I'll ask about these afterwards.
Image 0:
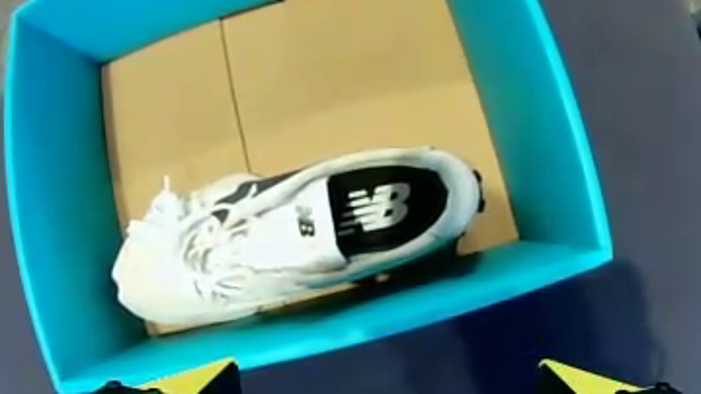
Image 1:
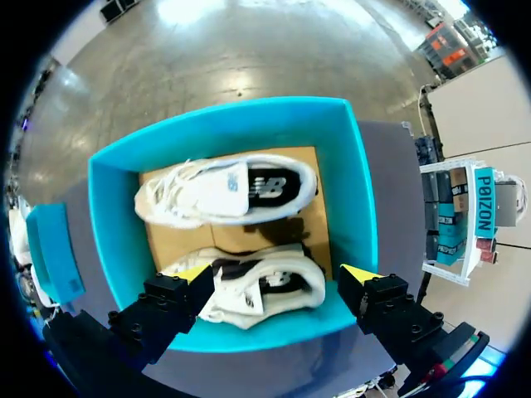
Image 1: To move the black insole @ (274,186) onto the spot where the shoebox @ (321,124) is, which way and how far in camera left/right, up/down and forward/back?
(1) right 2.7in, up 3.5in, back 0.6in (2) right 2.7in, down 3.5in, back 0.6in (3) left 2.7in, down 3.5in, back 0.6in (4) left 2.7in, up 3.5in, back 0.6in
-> 1
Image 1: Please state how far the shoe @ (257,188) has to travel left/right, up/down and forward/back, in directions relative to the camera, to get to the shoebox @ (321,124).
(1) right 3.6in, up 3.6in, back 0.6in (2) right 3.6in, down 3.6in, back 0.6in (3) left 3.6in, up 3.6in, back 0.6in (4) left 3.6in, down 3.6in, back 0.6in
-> 1
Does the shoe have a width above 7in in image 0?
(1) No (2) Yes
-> 1
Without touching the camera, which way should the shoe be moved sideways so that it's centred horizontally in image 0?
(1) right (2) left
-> 1
